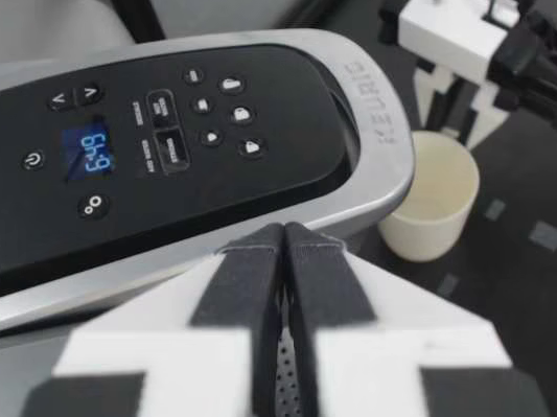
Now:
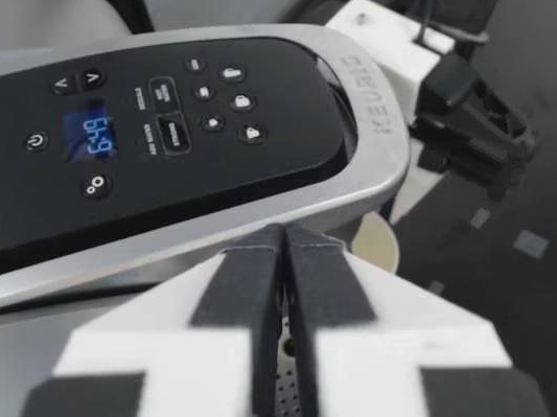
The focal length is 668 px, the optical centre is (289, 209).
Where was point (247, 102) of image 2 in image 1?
[246, 115]
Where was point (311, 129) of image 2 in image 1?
[312, 141]
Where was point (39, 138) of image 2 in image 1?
[36, 157]
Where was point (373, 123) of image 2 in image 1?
[376, 133]
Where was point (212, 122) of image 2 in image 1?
[211, 137]
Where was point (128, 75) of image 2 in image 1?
[125, 89]
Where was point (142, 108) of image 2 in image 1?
[140, 123]
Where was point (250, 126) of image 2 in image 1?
[249, 140]
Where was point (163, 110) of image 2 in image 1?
[161, 125]
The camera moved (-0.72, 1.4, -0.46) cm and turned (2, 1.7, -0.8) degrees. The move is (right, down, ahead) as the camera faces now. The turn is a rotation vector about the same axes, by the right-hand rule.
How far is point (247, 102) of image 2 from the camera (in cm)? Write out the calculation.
Same point in image 1: (246, 115)
Lens distortion: small
Corrected for the turn = (246, 115) rotated by (-2, -1.7, 0.8) degrees = (227, 138)
Shift in y = 138 - 102 = 36 px
Pixels from centre = 138 - 209 = -71 px
Depth = (focal length · move down - pixels from centre · move ahead) / shift = (668 · 1.4 - (-71) · (-0.46)) / 36 = (935.2 - 32.66) / 36 = 902.54 / 36 = 25.1 cm
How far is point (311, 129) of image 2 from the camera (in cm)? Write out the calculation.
Same point in image 1: (312, 141)
Lens distortion: small
Corrected for the turn = (312, 141) rotated by (-2, -1.7, 0.8) degrees = (293, 165)
Shift in y = 165 - 129 = 36 px
Pixels from centre = 165 - 209 = -44 px
Depth = (focal length · move down - pixels from centre · move ahead) / shift = (668 · 1.4 - (-44) · (-0.46)) / 36 = (935.2 - 20.24) / 36 = 914.96 / 36 = 25.4 cm
